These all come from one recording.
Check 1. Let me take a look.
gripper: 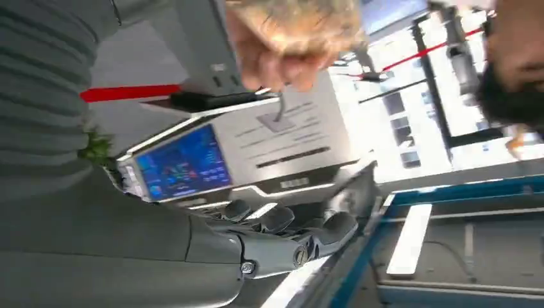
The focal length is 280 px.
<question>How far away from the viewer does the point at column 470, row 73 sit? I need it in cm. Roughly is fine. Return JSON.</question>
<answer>{"answer_cm": 149}</answer>
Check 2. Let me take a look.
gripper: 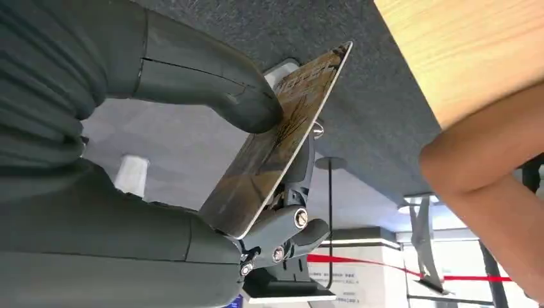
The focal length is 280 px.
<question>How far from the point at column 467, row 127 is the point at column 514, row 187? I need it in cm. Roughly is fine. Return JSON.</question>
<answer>{"answer_cm": 13}</answer>
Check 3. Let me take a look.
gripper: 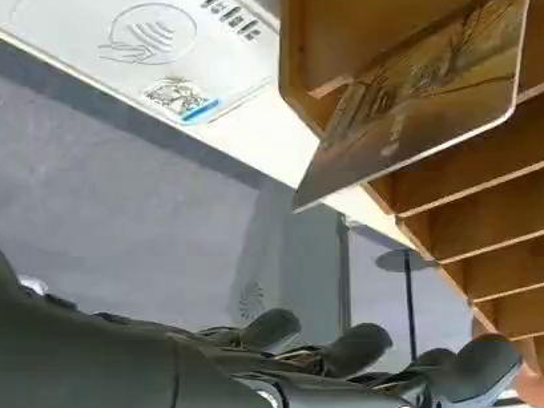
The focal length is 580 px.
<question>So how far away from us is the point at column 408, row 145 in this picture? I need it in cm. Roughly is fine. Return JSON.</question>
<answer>{"answer_cm": 11}</answer>
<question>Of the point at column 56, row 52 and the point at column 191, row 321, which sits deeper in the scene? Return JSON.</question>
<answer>{"answer": "point at column 191, row 321"}</answer>
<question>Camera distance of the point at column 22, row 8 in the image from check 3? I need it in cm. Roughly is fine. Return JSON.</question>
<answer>{"answer_cm": 20}</answer>
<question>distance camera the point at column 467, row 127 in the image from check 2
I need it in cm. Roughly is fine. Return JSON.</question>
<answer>{"answer_cm": 39}</answer>
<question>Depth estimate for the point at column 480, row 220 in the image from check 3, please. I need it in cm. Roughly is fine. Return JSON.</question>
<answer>{"answer_cm": 19}</answer>
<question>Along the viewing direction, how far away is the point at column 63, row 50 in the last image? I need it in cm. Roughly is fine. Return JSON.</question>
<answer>{"answer_cm": 22}</answer>
